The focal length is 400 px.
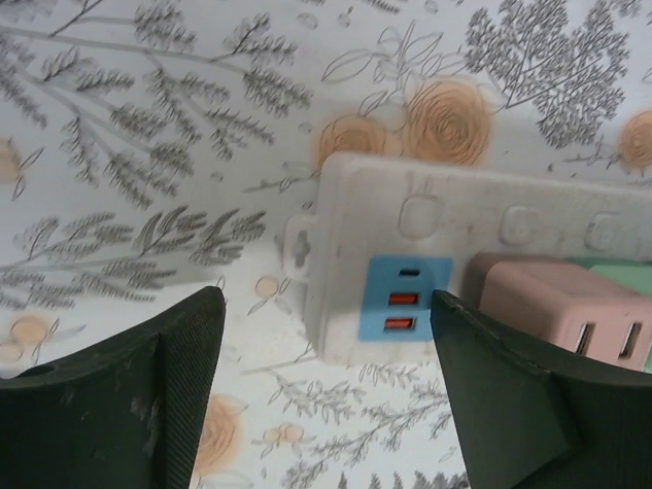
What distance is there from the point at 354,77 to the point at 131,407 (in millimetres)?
130

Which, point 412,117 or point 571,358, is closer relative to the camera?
point 571,358

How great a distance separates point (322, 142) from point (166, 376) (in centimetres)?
10.0

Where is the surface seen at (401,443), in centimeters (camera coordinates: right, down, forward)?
(4.0, 10.5, 21.1)

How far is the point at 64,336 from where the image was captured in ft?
0.50

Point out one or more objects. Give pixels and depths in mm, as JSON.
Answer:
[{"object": "white power strip", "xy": [491, 219], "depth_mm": 150}, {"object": "floral desk", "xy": [151, 121], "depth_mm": 139}, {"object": "pink plug", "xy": [553, 307], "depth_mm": 115}]

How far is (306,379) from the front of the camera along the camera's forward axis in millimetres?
185

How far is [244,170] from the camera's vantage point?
152mm

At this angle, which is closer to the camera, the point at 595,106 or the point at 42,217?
the point at 42,217

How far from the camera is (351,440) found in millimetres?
202

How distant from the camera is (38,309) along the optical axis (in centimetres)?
14.7

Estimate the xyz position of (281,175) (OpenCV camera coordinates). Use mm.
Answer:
(-17, -27, 156)

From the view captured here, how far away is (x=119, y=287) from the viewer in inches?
6.00

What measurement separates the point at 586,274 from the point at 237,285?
12.6 cm

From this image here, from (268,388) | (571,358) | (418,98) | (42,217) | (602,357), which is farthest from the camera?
(268,388)

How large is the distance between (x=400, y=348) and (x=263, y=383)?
66mm

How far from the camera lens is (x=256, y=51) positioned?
0.464 ft

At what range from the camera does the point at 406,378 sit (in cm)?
19.9
